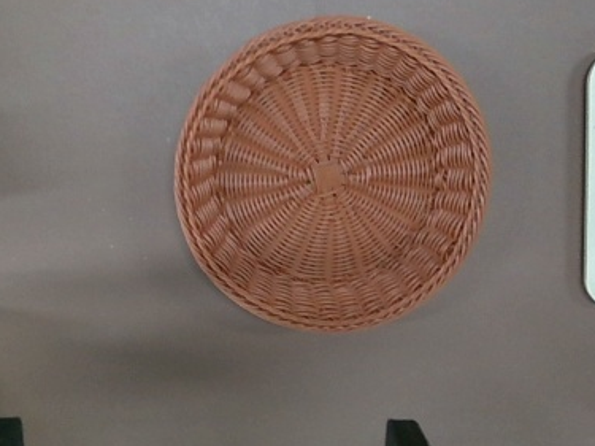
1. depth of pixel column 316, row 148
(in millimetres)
Roughly 611 mm.
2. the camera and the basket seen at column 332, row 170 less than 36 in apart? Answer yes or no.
Yes.
